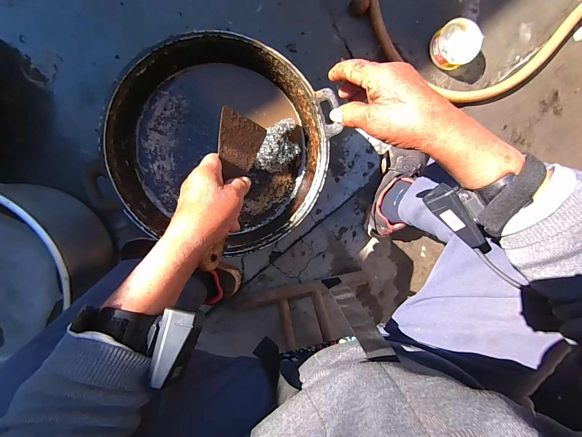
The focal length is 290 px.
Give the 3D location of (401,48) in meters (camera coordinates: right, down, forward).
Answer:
(0.284, -0.433, 0.732)

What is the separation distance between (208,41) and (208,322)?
0.622 m

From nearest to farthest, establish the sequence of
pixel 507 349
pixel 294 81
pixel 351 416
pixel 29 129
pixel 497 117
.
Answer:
1. pixel 351 416
2. pixel 507 349
3. pixel 294 81
4. pixel 29 129
5. pixel 497 117

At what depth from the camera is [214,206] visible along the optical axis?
0.312 m

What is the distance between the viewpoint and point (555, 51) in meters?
0.739

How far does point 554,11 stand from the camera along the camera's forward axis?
30.11 inches

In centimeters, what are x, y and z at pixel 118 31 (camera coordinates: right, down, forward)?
(-38.7, -42.1, 66.3)

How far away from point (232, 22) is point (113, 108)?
374 millimetres

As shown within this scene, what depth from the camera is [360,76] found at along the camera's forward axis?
29.4cm

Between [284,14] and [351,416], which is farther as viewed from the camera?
[284,14]

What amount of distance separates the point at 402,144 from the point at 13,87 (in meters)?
0.831

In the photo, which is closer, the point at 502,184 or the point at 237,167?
the point at 502,184

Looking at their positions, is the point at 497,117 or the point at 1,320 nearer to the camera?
the point at 1,320

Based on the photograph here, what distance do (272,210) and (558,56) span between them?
891 mm

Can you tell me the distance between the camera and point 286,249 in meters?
0.757

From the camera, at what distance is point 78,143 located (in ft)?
2.264

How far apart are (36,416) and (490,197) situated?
0.403 metres

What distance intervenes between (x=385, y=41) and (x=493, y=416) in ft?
2.508

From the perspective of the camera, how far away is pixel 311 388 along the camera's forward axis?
0.932 ft

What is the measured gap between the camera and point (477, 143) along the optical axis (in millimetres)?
253

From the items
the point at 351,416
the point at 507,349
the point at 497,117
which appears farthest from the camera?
the point at 497,117

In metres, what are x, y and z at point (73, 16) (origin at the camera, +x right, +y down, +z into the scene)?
(-0.481, -0.448, 0.656)

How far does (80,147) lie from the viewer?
691 mm
